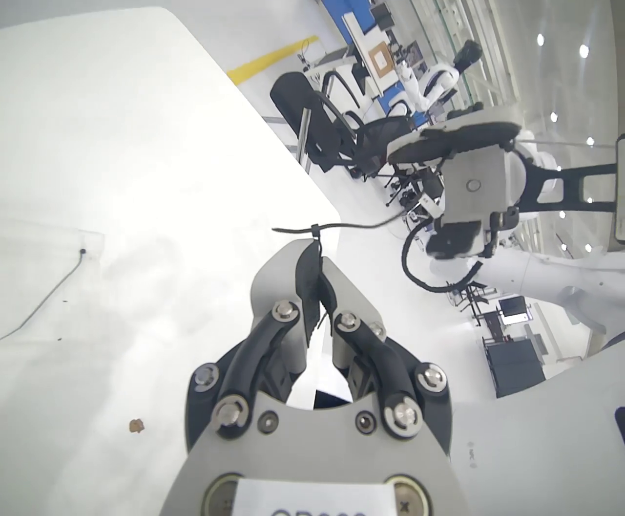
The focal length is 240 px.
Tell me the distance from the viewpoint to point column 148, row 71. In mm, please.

Approximately 322 mm.

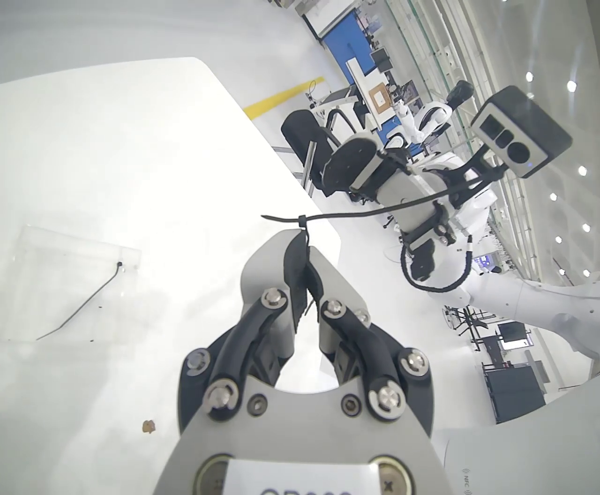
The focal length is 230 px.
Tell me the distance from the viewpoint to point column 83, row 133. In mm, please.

Approximately 247 mm.

